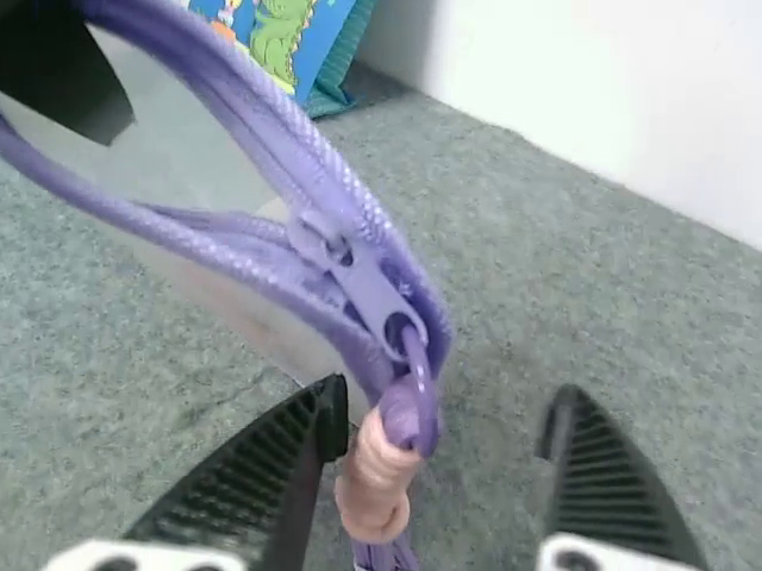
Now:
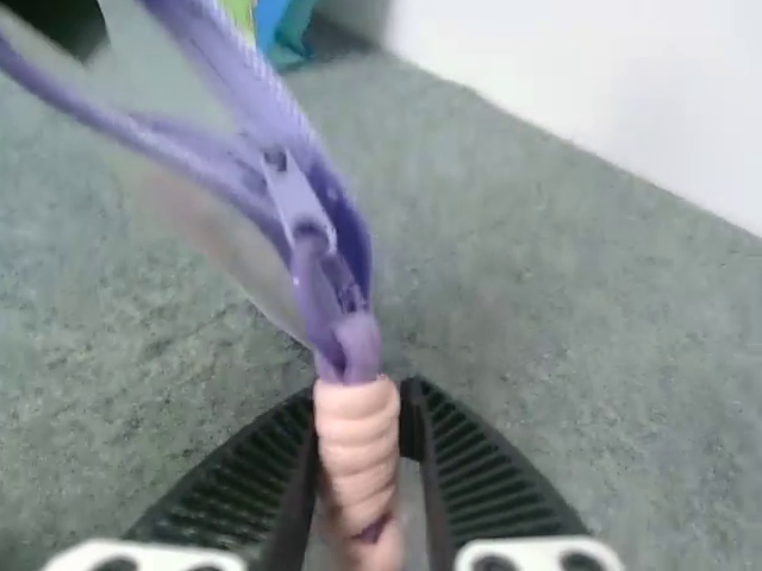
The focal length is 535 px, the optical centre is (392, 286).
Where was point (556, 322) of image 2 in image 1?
[618, 386]
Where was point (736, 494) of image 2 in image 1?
out of view
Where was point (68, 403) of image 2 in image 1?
[98, 479]
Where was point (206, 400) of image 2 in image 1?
hidden
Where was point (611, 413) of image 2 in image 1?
[688, 496]
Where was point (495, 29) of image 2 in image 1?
[539, 72]
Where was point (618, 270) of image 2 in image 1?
[683, 326]
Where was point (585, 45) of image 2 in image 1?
[635, 86]
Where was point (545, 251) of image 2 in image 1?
[602, 305]
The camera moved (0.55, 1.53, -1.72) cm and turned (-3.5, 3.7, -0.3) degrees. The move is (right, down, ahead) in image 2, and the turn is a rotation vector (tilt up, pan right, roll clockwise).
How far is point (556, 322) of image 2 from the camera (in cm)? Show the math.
Match in image 1: (618, 386)
Lens distortion: small
With the camera's turn undone = (618, 386) rotated by (3.5, -3.7, 0.3) degrees = (576, 352)
Shift in y = 352 - 322 = 30 px
Pixels from centre = 352 - 286 = 66 px
Depth = (focal length * move down - pixels from centre * move ahead) / shift = (535 * 1.53 - 66 * (-1.72)) / 30 = (818.55 - (-113.52)) / 30 = 932.07 / 30 = 31.1 cm
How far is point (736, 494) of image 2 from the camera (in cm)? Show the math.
Match in image 1: out of view, so can't triangulate
Estimated depth ≈ 26.0 cm
